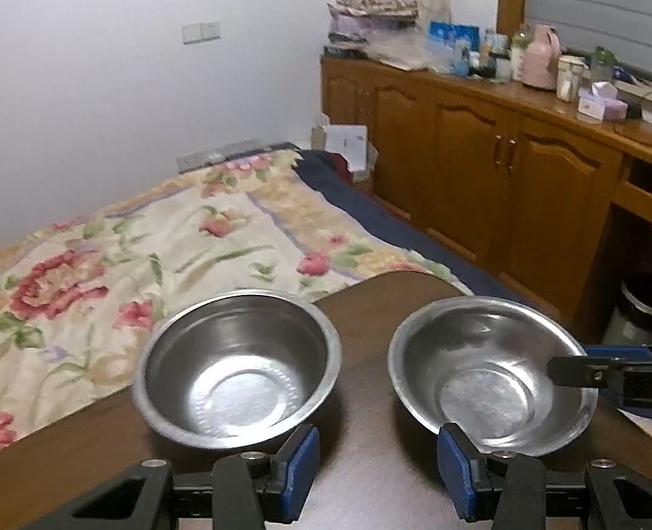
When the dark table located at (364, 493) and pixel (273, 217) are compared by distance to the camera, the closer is the dark table located at (364, 493).
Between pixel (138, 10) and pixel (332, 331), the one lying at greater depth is pixel (138, 10).
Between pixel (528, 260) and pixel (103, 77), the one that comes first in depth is pixel (528, 260).
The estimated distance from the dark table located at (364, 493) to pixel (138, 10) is 1.92 m.
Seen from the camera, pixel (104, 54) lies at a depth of 1.53 m.
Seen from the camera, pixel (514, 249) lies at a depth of 1.37 m.
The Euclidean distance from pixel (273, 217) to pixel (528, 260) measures 0.81 m.
